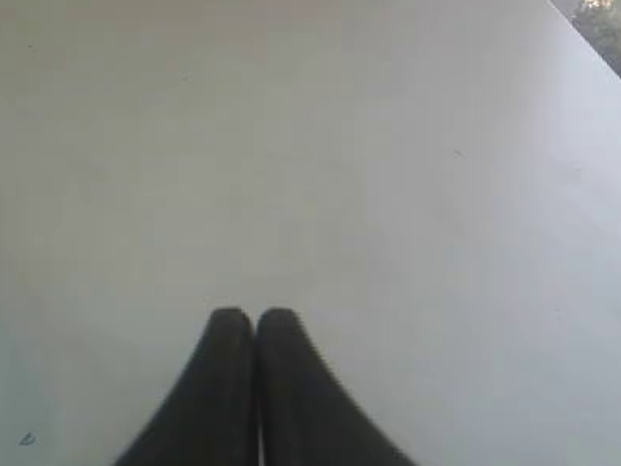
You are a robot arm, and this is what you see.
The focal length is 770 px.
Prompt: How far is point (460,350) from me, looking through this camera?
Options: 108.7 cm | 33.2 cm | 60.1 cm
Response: 33.2 cm

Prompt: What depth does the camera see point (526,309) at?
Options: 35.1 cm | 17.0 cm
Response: 35.1 cm

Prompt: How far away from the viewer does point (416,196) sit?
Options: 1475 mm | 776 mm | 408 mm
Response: 408 mm

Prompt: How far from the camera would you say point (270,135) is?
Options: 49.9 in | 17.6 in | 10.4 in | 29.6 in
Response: 17.6 in

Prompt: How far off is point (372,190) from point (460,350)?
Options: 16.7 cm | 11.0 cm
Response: 11.0 cm

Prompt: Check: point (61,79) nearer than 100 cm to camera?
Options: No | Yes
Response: Yes

